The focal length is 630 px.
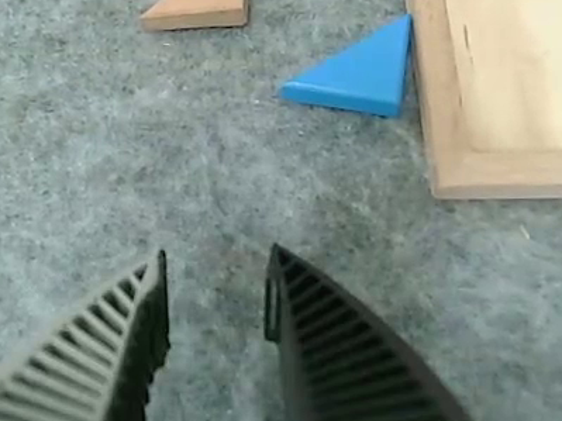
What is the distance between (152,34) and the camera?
20.5cm

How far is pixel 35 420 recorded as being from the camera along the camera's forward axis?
0.085m

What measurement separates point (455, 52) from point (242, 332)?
0.344 feet

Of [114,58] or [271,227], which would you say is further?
[114,58]

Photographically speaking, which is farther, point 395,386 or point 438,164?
point 438,164

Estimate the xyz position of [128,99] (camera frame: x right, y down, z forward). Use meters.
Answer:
(-0.048, -0.035, 0.196)

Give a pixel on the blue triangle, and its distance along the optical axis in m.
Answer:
[357, 75], 0.187 m

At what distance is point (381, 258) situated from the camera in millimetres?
175

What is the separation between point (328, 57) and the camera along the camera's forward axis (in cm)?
20.0

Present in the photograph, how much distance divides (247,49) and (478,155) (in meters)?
0.078

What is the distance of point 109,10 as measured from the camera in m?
0.209

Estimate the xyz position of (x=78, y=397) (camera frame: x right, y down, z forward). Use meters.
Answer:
(-0.029, 0.026, 0.090)

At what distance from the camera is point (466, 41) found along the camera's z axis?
196mm

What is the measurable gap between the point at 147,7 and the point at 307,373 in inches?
6.01

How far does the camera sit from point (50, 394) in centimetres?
9.2

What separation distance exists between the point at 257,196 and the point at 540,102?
0.284 feet

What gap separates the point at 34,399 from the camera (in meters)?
0.089

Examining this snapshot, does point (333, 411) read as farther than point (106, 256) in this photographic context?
No
